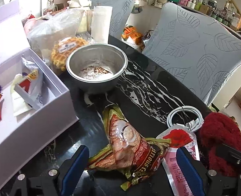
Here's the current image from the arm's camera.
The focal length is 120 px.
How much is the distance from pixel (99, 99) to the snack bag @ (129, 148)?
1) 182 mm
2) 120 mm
2

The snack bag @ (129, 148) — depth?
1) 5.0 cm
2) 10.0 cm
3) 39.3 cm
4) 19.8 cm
2

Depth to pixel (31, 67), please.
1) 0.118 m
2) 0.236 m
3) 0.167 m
3

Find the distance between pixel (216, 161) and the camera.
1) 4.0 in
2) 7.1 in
1

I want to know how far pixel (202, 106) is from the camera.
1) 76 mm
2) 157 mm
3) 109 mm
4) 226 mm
4

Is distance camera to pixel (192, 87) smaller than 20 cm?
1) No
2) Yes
1

